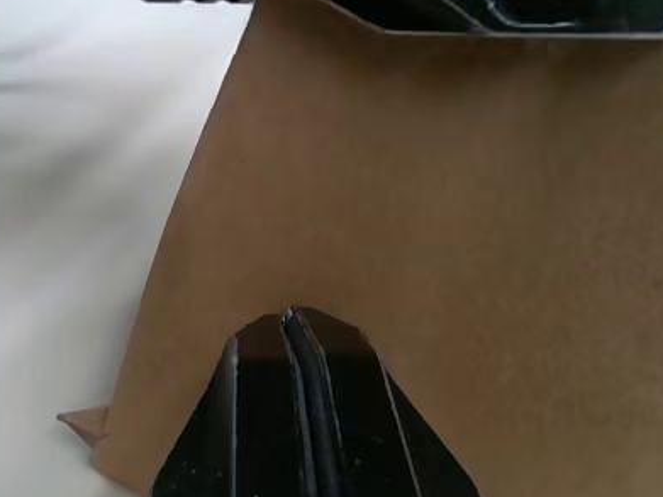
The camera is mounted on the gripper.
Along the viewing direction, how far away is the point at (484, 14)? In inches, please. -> 3.1
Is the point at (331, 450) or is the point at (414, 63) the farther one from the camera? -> point at (414, 63)
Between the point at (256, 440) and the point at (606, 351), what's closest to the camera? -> point at (256, 440)
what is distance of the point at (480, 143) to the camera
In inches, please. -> 3.5
